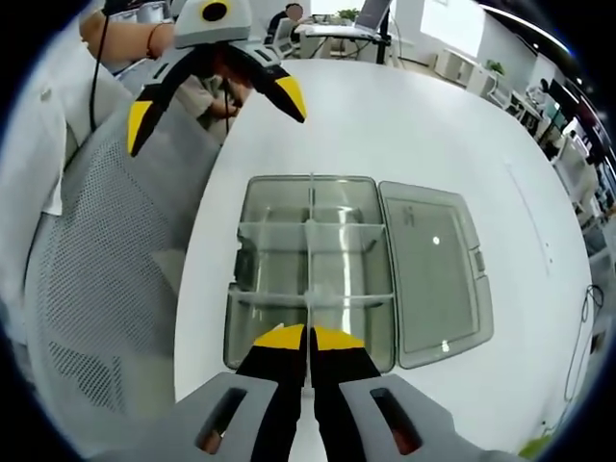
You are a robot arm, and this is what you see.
Seen from the camera, point (409, 225) lies at a depth of 17.3 cm.
Of point (199, 166) and point (172, 151), the one in front from the camera's view is point (172, 151).
In the real scene, point (320, 142) and point (172, 151) are separated by 20.4 cm, point to point.
Ranking point (351, 101) and point (320, 142) by depth, the farther comes out as point (351, 101).
The distance from the camera to point (400, 209) is 18.0 cm.
Relative to the camera, point (347, 125) sits at a depth of 28.6 cm.
